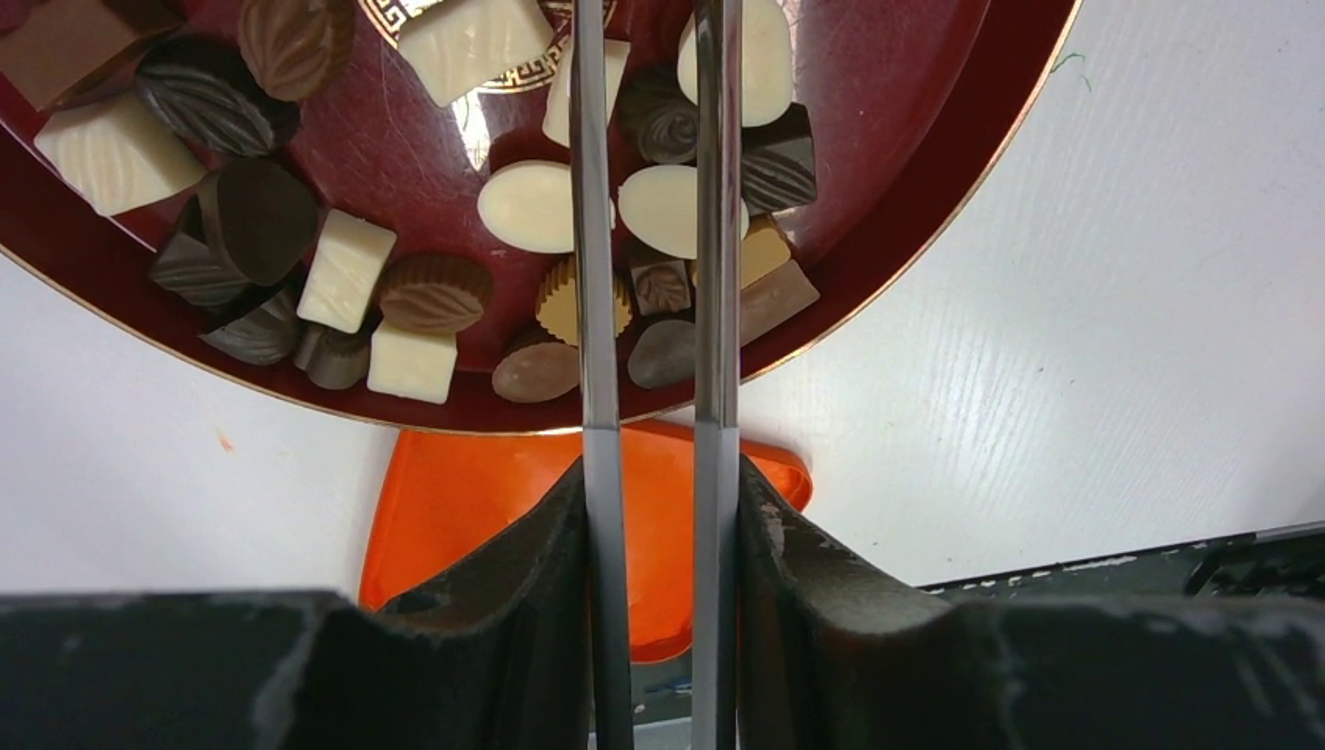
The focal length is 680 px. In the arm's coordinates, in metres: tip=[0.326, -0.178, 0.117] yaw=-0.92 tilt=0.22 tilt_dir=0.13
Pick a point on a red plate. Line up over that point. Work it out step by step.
Red plate: pixel (922, 71)
Spot straight below the gripper: (633, 260)
Offset right in the image ≈ 0.089 m
Offset up in the image ≈ 0.053 m
Image right, in the arm's axes = (cos(yaw), sin(yaw)) = (cos(-0.92), sin(-0.92)) = (0.606, -0.796)
Image up, in the arm's axes = (-sin(yaw), cos(yaw)) = (0.796, 0.606)
Move = offset right × image right + offset up × image up = 0.089 × (0.606, -0.796) + 0.053 × (0.796, 0.606) = (0.096, -0.039) m
New position = tip + move = (0.326, -0.178) + (0.096, -0.039) = (0.422, -0.217) m
Distance to move = √(0.096² + (-0.039)²) = 0.104 m
Lined up before moving (within 0.02 m)? 0.104 ≥ 0.02, so no
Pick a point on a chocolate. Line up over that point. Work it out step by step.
Chocolate: pixel (196, 85)
Spot straight below the gripper: (633, 260)
Offset right in the image ≈ -0.108 m
Offset up in the image ≈ 0.060 m
Image right, in the arm's axes = (cos(yaw), sin(yaw)) = (cos(-0.92), sin(-0.92)) = (0.606, -0.796)
Image up, in the arm's axes = (-sin(yaw), cos(yaw)) = (0.796, 0.606)
Move = offset right × image right + offset up × image up = -0.108 × (0.606, -0.796) + 0.060 × (0.796, 0.606) = (-0.018, 0.122) m
New position = tip + move = (0.326, -0.178) + (-0.018, 0.122) = (0.308, -0.056) m
Distance to move = √((-0.018)² + 0.122²) = 0.123 m
Lined up before moving (within 0.02 m)? 0.123 ≥ 0.02, so no
